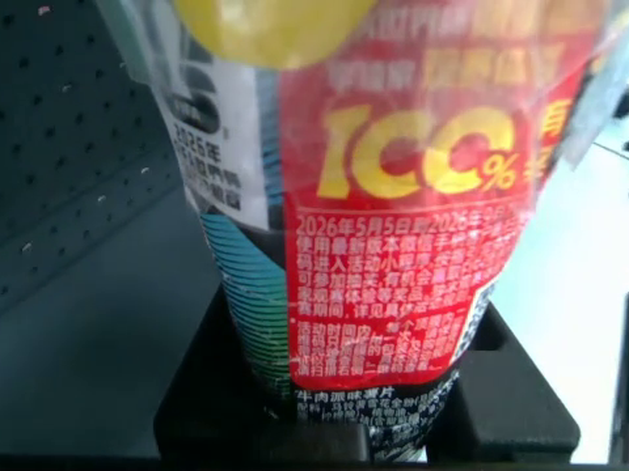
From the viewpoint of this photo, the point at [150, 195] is 412 mm away.
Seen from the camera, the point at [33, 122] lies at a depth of 275 mm.
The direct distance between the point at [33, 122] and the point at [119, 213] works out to 123 mm.
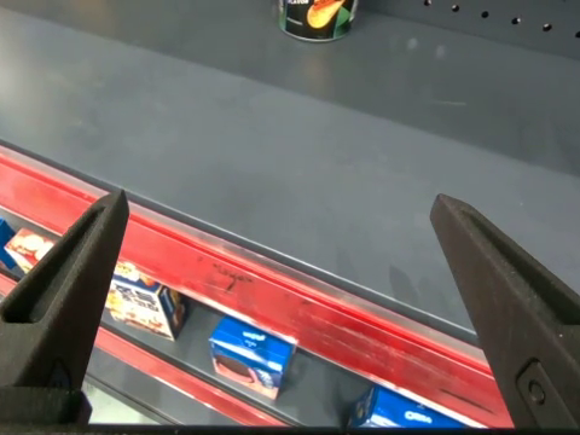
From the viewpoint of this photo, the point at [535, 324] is 82 mm away.
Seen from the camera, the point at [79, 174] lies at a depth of 228 mm.
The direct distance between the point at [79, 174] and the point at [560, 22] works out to 394 mm.
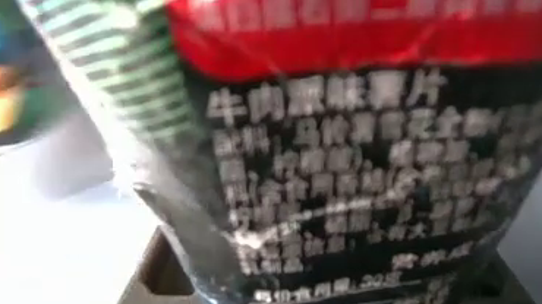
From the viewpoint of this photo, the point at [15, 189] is 273 mm away.
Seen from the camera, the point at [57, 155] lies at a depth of 287 mm.
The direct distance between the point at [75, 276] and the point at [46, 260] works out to 21 mm.
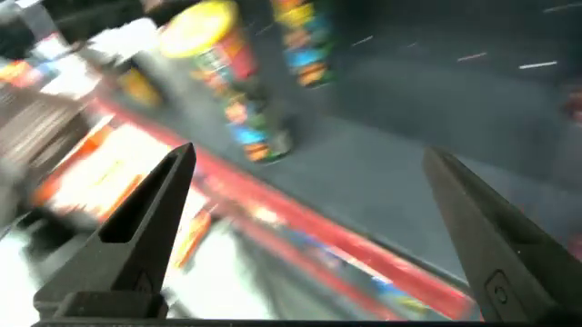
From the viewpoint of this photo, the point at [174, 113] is 563 mm away.
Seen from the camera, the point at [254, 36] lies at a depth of 631 mm.
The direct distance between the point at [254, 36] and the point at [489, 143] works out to 490 mm.
